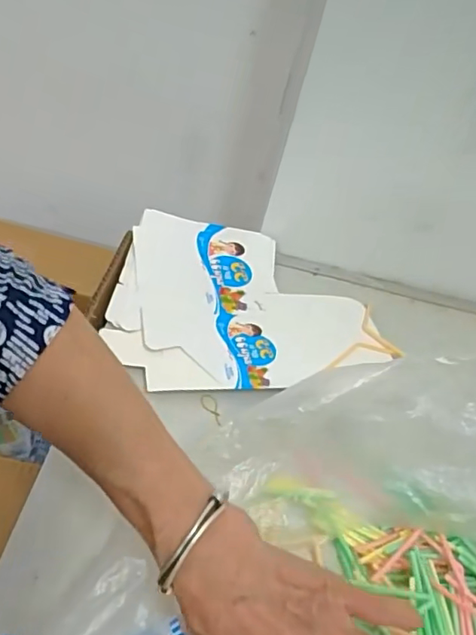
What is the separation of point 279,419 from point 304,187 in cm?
57.2

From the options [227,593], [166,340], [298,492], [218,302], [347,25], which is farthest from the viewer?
[347,25]

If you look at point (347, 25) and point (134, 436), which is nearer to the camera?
point (134, 436)

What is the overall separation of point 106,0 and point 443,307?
34.34 inches

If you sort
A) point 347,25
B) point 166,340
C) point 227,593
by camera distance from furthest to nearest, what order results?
1. point 347,25
2. point 166,340
3. point 227,593

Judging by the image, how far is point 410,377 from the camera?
0.365 meters

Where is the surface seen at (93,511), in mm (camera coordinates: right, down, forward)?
(-103, 137, 384)

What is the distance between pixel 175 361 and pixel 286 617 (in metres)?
0.254

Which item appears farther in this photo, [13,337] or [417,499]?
[417,499]

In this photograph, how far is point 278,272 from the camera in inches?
27.03

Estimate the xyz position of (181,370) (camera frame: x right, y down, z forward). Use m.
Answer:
(-0.051, 0.048, 0.489)

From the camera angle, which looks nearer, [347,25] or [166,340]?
[166,340]

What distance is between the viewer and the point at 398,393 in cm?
36.6

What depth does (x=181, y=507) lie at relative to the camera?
0.288 metres

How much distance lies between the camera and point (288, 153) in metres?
0.788

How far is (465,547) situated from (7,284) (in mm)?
367

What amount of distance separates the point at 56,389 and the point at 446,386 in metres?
0.251

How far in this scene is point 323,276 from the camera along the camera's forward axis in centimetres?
69.1

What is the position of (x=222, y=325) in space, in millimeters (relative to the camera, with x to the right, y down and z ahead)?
(-16, 9, 551)

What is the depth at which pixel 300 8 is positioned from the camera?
1.021 metres

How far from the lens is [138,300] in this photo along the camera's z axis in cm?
55.7

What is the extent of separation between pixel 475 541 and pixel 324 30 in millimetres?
559

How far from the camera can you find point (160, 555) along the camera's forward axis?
0.281 meters
